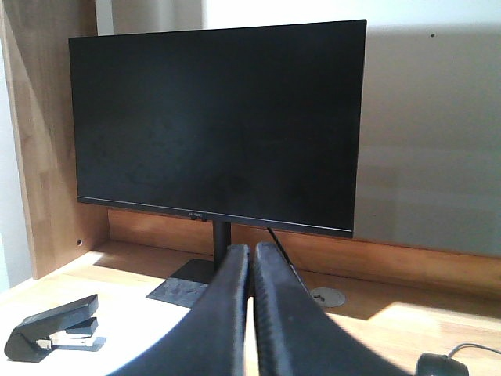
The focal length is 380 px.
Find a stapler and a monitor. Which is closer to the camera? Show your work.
Stapler: at (55, 327), depth ≈ 54.0 cm
Monitor: at (219, 125), depth ≈ 63.2 cm
Compare the depths: 54.0 < 63.2
Answer: stapler
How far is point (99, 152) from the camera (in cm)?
73.0
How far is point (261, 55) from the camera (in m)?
0.59
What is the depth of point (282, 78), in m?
0.58
